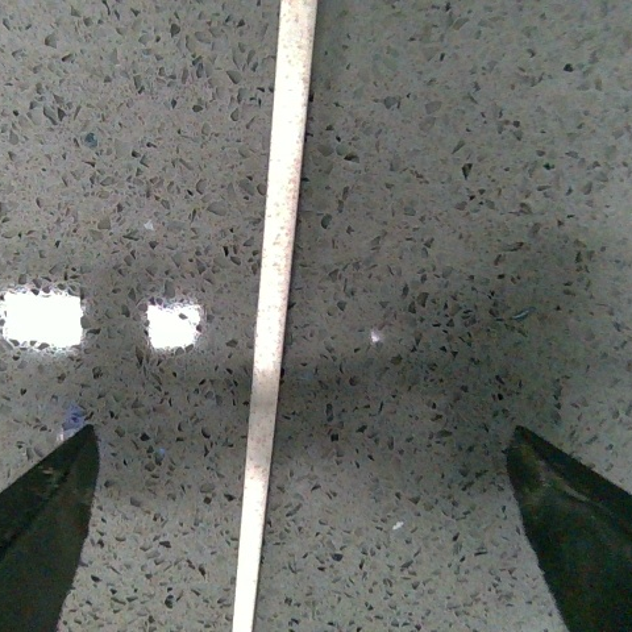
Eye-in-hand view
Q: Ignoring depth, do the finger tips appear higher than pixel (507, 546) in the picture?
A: yes
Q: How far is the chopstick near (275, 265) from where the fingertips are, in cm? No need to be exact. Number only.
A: 4
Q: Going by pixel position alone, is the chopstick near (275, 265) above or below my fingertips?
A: above
